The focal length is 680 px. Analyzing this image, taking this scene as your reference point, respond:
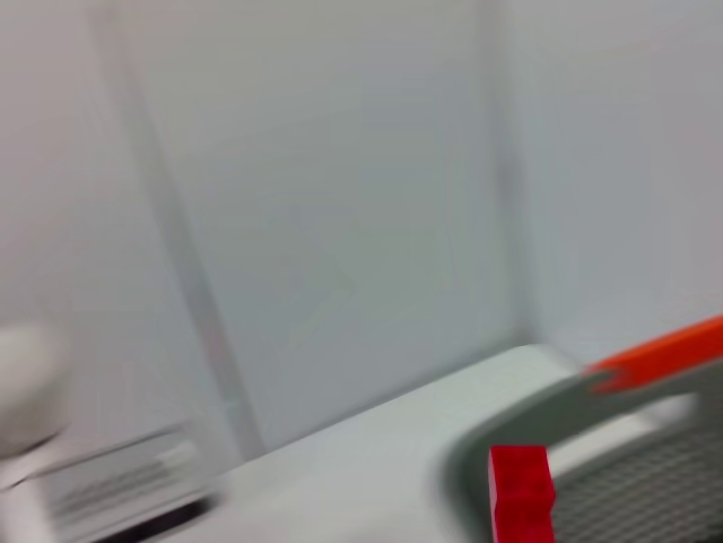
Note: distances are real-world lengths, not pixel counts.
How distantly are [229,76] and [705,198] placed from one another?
40.3cm

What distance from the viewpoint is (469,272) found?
0.77 metres

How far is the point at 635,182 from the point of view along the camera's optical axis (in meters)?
0.55

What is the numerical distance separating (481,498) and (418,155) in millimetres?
394

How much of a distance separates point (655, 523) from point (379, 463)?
0.29 meters

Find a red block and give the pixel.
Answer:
(522,492)

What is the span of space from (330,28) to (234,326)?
304 mm

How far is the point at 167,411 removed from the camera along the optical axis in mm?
703

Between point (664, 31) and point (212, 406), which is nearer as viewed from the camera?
point (664, 31)

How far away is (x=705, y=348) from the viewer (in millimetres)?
432

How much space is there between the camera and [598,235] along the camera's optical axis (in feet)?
2.03

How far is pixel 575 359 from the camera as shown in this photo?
2.407 ft

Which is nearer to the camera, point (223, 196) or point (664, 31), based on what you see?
point (664, 31)

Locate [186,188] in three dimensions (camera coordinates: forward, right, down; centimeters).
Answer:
(63.7, -16.9, -8.1)

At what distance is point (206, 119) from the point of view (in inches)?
24.47

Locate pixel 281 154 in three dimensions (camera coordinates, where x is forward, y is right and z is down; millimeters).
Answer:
(656, -83, -116)

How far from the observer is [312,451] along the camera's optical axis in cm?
73.9
